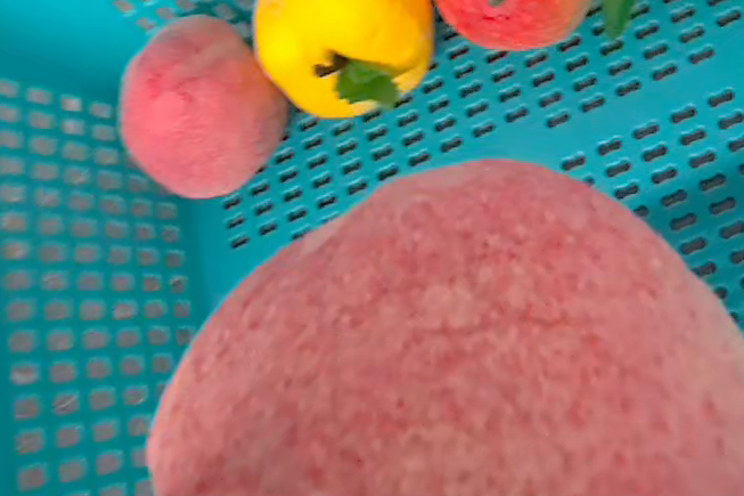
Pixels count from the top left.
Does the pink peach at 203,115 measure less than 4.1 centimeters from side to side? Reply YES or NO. NO
